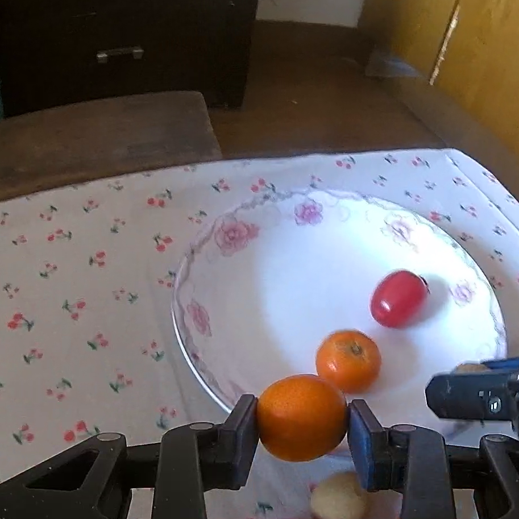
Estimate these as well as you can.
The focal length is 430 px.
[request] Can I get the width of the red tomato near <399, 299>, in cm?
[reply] about 3.0 centimetres
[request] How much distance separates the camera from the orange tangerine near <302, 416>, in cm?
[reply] about 13.7 centimetres
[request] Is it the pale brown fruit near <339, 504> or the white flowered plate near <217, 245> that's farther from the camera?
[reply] the white flowered plate
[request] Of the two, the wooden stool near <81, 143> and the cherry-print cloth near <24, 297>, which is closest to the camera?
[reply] the cherry-print cloth
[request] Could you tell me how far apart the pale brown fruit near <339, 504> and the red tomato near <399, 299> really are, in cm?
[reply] about 11.8 centimetres
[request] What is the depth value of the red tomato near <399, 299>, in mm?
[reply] about 236 millimetres
